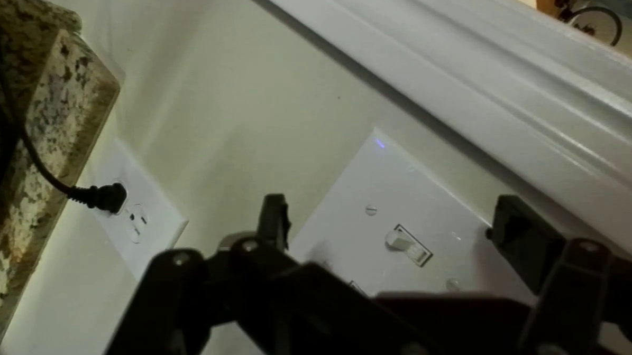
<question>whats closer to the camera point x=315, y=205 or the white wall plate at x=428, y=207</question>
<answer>The white wall plate at x=428, y=207 is closer to the camera.</answer>
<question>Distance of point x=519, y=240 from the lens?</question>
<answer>I'd estimate 6 inches.</answer>
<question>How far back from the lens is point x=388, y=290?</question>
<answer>I'd say 9 inches.</answer>
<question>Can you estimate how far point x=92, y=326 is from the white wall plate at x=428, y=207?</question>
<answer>About 13 inches.</answer>
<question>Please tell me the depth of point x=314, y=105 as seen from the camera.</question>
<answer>Roughly 10 inches.</answer>
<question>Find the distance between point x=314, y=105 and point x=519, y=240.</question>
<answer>Estimated: 6 inches.</answer>
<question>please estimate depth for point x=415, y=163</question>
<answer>That's 9 inches.</answer>
